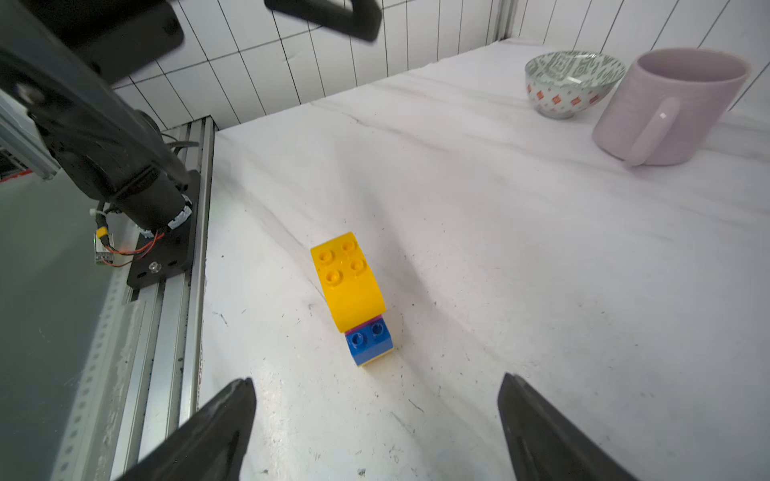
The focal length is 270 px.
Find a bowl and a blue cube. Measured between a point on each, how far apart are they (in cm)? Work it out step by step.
Bowl: pixel (565, 89), depth ≈ 34.6 cm
Blue cube: pixel (370, 341), depth ≈ 19.8 cm
Gap in the image plane ≈ 35.3 cm
Depth gap = 34.6 - 19.8 = 14.8 cm
Total distance = √(gap in the image plane² + depth gap²) = √(35.3² + 14.8²) = 38.3 cm
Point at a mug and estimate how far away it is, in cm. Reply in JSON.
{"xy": [680, 85], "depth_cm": 25.8}
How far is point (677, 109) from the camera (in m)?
0.262
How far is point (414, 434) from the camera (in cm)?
19.3
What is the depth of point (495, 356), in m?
0.217
